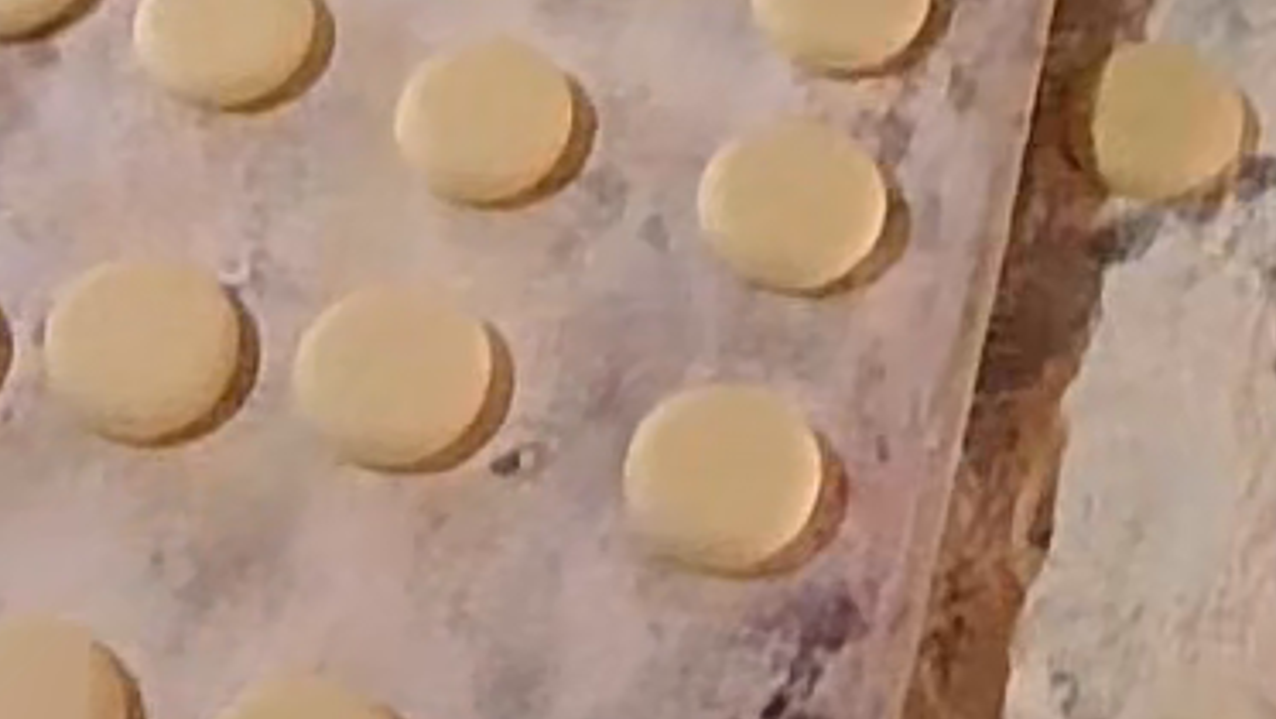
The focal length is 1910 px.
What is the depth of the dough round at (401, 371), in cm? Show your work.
Opposite edges: (291, 382), (511, 382)
True span ≈ 7.1 cm
Span in pixels = 511 − 291 = 220 px
Depth = focal length × true span / span in pixels = 1910 × 7.1 / 220 = 61.6 cm
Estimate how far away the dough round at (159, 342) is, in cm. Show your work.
Opposite edges: (41, 354), (251, 354)
True span ≈ 6.9 cm
Span in pixels = 251 − 41 = 210 px
Depth = focal length × true span / span in pixels = 1910 × 6.9 / 210 = 62.8 cm
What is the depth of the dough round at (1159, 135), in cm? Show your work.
Opposite edges: (1085, 127), (1253, 126)
True span ≈ 6.1 cm
Span in pixels = √((1253 − 1085)² + (127 − 126)²) = 168 px
Depth = focal length × true span / span in pixels = 1910 × 6.1 / 168 = 69.4 cm
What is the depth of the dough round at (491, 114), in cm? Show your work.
Opposite edges: (394, 124), (589, 124)
True span ≈ 6.7 cm
Span in pixels = 589 − 394 = 195 px
Depth = focal length × true span / span in pixels = 1910 × 6.7 / 195 = 65.6 cm
